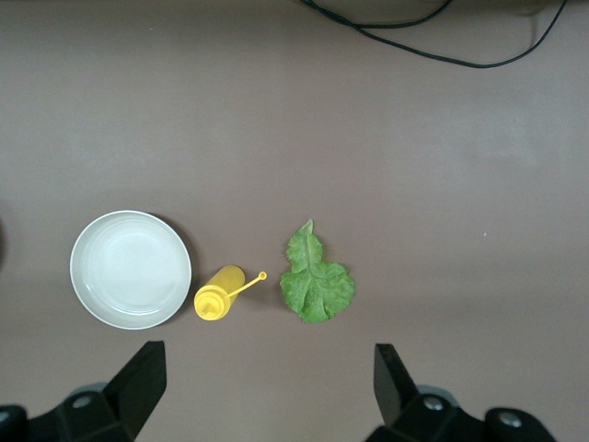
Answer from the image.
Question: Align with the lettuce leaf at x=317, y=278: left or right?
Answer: Right

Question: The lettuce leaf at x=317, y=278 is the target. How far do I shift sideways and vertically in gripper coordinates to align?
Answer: Right: 48 millimetres and down: 82 millimetres

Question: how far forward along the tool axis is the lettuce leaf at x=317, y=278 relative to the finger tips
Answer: 419 millimetres

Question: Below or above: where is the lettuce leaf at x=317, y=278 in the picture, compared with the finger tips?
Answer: Above

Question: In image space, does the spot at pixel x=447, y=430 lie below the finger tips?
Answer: Yes

